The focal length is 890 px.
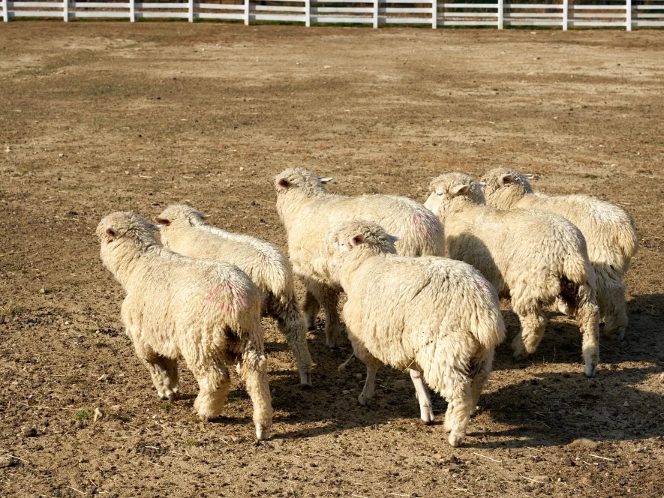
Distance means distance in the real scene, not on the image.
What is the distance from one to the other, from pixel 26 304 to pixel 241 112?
31.1ft

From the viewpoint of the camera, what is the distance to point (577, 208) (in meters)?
8.26

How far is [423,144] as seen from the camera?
15173 mm

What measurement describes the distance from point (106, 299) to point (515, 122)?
10170mm

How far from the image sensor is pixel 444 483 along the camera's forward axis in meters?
5.68

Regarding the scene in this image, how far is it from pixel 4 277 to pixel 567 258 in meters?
5.77

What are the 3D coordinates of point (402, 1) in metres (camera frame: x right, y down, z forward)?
(2.33, -8.18, 29.45)

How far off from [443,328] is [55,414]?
2929mm

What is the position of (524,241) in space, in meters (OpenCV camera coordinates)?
(1.61, -0.06, 7.47)

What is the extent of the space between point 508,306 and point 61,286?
4.63 m

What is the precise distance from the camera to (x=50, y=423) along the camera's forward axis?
6435 millimetres

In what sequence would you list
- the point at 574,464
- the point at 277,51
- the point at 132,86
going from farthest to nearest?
the point at 277,51
the point at 132,86
the point at 574,464

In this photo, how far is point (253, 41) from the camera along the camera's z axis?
26191mm

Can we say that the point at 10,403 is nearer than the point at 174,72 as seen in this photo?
Yes

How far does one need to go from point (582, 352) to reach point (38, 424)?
4408 millimetres

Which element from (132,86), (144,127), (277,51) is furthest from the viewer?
(277,51)

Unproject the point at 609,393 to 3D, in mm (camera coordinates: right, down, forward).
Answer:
(2198, 1143, 7057)

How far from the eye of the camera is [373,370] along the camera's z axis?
683cm

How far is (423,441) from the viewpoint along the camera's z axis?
6265mm

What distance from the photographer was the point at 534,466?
19.5ft

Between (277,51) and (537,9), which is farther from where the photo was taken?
(537,9)

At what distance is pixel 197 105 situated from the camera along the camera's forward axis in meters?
18.1

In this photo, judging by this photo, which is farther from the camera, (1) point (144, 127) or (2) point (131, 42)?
(2) point (131, 42)
